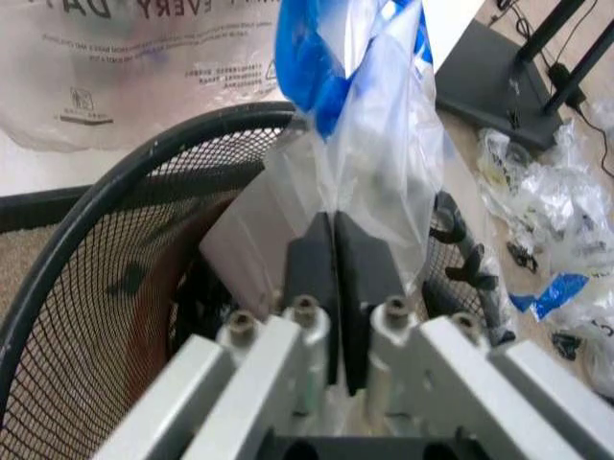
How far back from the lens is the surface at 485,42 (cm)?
110.0 centimetres
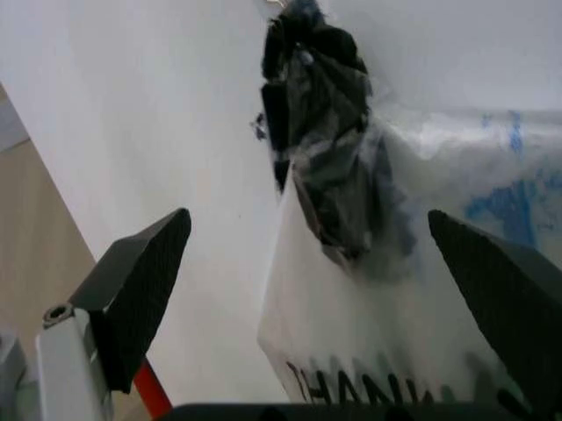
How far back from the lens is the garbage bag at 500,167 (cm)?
11.5 centimetres
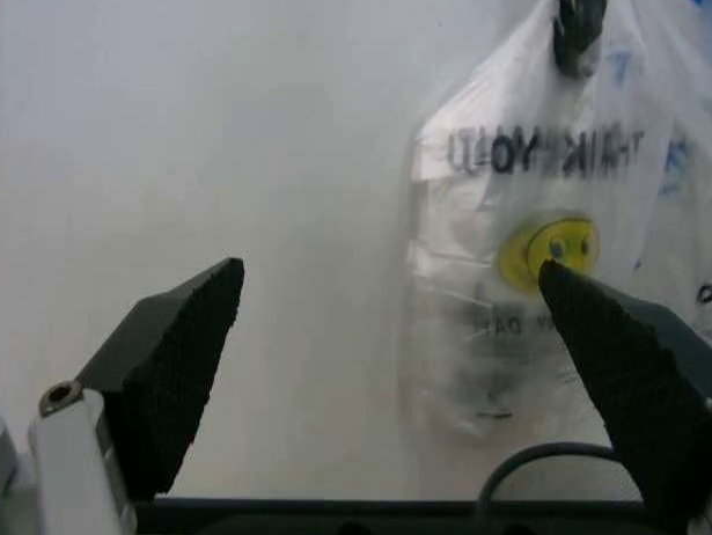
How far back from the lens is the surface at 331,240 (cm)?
47.5 centimetres
